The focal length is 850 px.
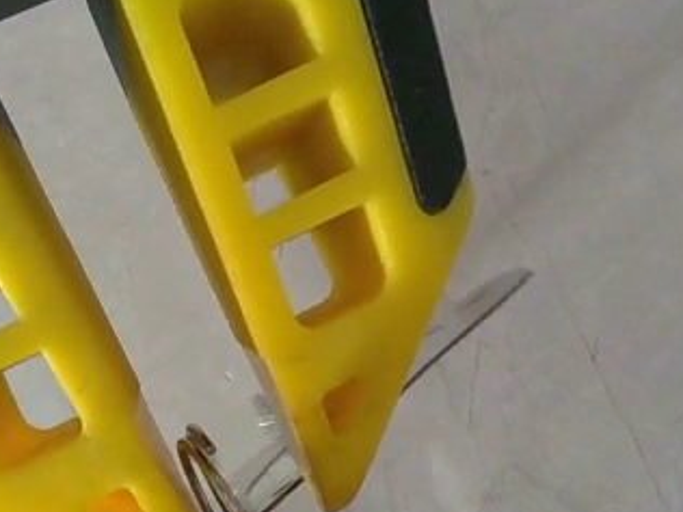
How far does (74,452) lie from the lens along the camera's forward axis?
81 mm

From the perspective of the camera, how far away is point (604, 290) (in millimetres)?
310

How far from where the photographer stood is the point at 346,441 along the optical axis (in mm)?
90

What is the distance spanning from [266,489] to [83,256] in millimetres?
104

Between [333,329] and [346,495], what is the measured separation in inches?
0.79

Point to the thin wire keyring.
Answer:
[212,474]

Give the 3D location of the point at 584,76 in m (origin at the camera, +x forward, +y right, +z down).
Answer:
(0.334, 0.092, -0.068)

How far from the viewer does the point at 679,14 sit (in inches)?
13.60

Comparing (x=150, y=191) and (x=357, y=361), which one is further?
(x=150, y=191)

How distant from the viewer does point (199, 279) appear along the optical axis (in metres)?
0.297

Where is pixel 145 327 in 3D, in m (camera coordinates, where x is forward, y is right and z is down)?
(0.291, -0.068, 0.025)

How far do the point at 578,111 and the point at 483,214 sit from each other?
5.7cm

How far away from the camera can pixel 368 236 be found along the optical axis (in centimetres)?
8.6

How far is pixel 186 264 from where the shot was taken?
0.979ft

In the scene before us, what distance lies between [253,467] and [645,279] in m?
0.154

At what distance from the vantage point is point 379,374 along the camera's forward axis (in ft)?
0.295

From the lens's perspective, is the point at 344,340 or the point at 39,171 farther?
the point at 39,171
